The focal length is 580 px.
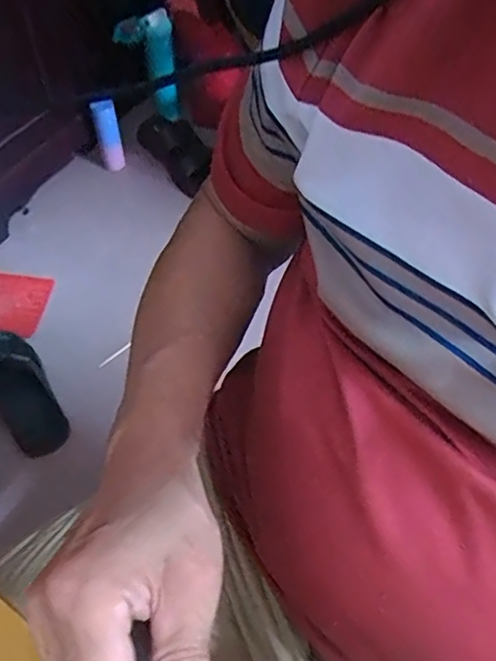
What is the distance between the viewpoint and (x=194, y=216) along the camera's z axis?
43.2 centimetres

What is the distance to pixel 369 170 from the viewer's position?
10.49 inches

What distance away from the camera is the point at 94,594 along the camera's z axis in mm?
212

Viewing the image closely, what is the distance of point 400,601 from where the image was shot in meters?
0.281

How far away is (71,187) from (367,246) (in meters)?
0.992

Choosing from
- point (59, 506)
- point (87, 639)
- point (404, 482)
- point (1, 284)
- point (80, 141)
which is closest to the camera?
point (87, 639)

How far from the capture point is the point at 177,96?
4.244 feet

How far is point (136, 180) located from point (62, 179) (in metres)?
0.147

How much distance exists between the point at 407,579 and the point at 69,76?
1094mm

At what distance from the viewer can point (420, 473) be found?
267 millimetres

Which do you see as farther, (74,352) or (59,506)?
(74,352)

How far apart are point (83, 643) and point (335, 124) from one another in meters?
0.231

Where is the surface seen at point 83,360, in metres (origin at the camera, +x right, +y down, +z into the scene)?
(-0.307, 0.055, 1.085)

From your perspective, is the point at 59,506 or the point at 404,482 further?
the point at 59,506

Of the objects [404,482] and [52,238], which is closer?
[404,482]

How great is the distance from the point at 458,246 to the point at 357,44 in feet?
0.322

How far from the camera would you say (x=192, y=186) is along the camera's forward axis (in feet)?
3.910

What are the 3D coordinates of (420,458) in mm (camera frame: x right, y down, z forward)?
(79, 59, 267)

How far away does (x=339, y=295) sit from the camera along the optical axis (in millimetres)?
293

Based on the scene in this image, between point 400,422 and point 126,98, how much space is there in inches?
44.10

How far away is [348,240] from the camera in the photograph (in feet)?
0.950

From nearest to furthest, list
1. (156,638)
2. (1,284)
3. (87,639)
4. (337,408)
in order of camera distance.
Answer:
1. (87,639)
2. (156,638)
3. (337,408)
4. (1,284)

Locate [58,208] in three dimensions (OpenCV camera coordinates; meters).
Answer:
(-0.363, -0.234, 1.121)
